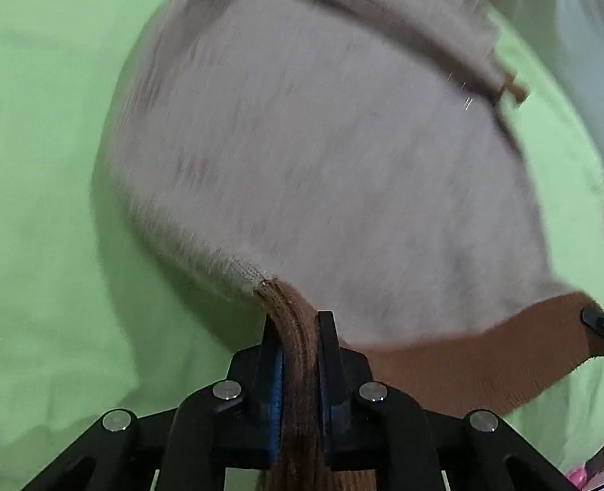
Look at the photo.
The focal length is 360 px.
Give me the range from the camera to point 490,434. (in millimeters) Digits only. 61
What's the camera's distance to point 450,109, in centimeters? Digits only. 33
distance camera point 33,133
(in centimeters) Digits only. 13
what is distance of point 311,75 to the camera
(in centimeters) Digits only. 23
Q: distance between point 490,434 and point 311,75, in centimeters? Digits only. 23
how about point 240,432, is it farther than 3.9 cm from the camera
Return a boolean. true
